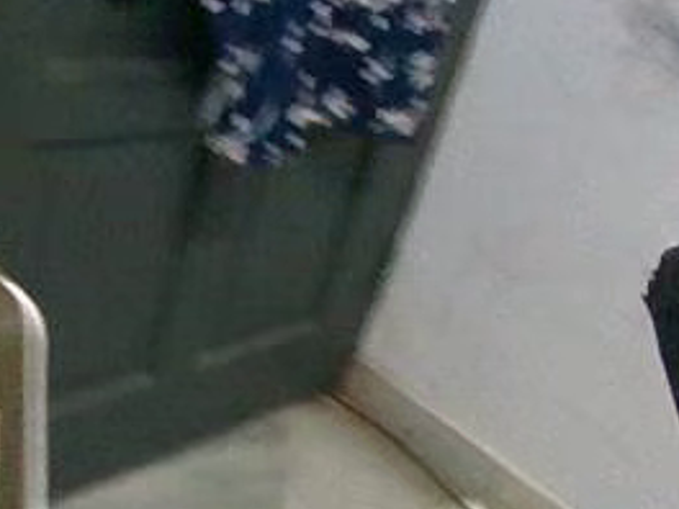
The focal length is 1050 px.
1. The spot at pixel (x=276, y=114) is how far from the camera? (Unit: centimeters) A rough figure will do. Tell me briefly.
The depth is 103 centimetres.
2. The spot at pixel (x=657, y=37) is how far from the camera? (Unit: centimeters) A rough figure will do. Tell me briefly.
The depth is 131 centimetres.
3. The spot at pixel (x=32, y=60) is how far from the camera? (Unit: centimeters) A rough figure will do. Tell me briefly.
The depth is 93 centimetres.
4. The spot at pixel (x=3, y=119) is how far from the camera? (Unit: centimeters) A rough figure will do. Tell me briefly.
The depth is 94 centimetres.
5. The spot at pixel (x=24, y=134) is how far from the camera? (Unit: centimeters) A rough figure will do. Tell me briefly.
The depth is 97 centimetres.
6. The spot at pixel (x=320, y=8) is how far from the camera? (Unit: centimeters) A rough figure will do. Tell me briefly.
The depth is 104 centimetres.
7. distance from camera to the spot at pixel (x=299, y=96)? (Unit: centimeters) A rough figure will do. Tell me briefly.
Somewhere near 105 centimetres.
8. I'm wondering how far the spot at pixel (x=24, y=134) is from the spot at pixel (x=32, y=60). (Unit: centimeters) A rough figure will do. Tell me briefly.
Approximately 8 centimetres.
